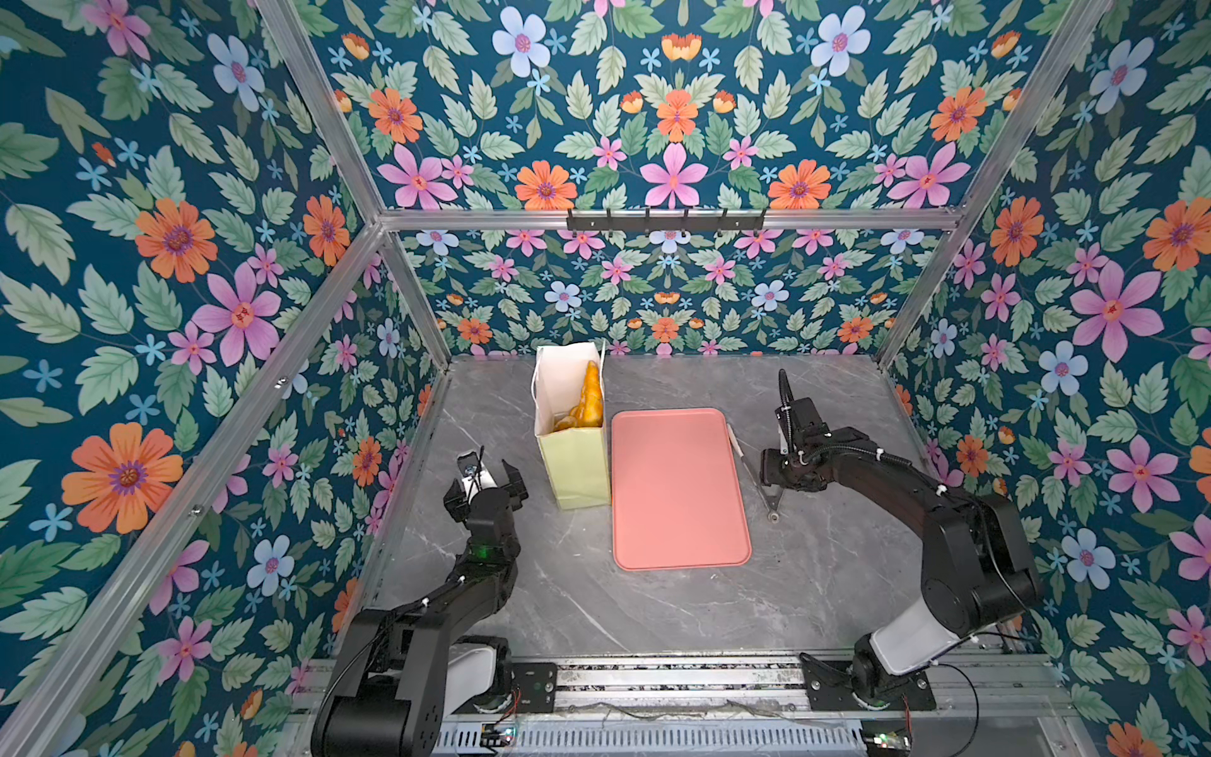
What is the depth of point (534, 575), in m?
0.890
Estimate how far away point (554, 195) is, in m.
0.923
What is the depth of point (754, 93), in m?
0.783
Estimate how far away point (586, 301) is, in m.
1.136
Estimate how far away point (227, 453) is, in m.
0.597
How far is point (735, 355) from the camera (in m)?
1.247
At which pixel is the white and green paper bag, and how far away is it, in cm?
(576, 460), 83.4 cm
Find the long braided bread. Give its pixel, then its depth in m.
(588, 412), 0.892 m
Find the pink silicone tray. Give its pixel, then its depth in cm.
(678, 498), 97.2 cm
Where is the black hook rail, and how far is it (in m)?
(608, 224), 0.937 m
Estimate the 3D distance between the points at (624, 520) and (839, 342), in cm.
74.6
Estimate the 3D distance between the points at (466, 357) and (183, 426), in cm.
71.8
